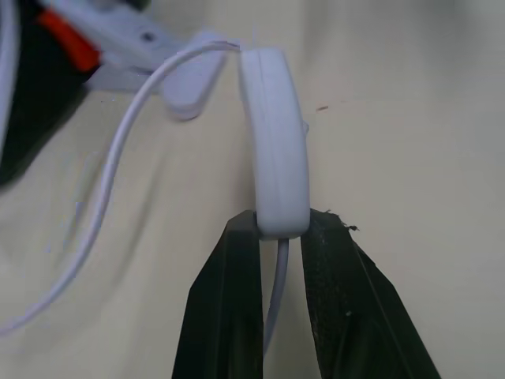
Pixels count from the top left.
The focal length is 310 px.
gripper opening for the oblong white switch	14mm
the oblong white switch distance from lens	80mm
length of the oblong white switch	53mm
